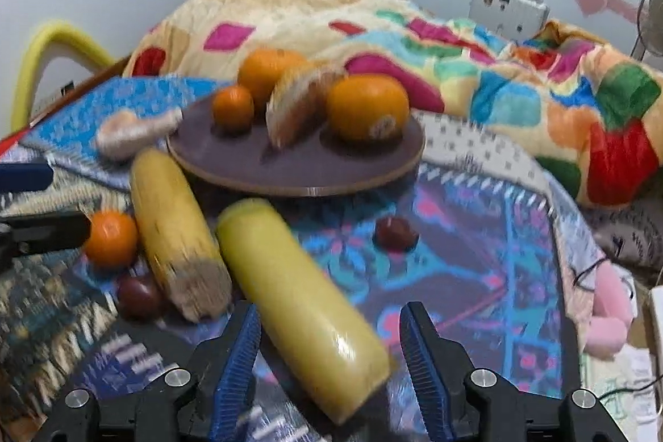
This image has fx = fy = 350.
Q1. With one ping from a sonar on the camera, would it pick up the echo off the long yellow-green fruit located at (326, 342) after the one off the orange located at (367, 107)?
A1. no

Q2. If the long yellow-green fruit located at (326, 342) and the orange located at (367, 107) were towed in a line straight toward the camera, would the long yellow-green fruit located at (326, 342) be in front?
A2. yes

